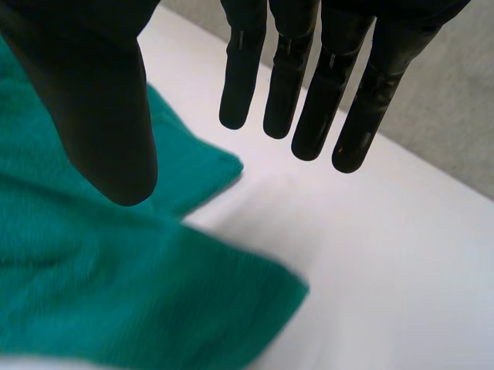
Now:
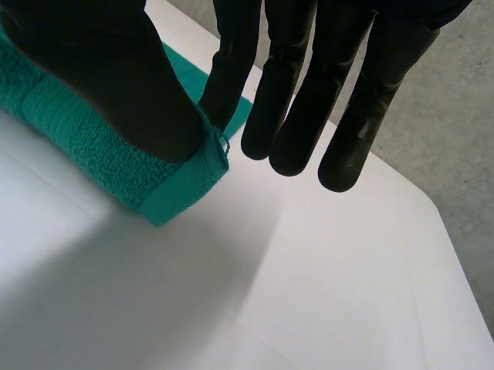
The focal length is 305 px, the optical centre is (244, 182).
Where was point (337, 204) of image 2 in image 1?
[456, 283]
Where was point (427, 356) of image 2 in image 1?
out of view
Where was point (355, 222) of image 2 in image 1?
[481, 306]
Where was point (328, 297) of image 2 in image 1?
out of view
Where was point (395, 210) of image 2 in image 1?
out of view
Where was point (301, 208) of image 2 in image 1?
[415, 293]
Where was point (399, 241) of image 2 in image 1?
out of view
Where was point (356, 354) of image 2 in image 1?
out of view
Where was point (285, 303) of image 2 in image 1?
out of view
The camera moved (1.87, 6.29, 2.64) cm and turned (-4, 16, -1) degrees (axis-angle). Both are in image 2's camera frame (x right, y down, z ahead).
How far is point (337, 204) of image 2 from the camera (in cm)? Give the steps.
In image 1: (456, 283)
Lens distortion: small
With the camera's turn undone = (456, 283) rotated by (4, -16, 1) degrees = (344, 251)
Parallax in y = 251 - 204 = 47 px
Pixels from centre = 251 - 182 = 69 px
Depth = (focal length * move down - pixels from centre * move ahead) / parallax = (305 * 6.29 - 69 * 2.64) / 47 = (1918.45 - 182.16) / 47 = 1736.29 / 47 = 36.9 cm
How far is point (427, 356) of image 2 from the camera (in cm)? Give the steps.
In image 1: out of view, so can't triangulate
Depth ≈ 26.1 cm
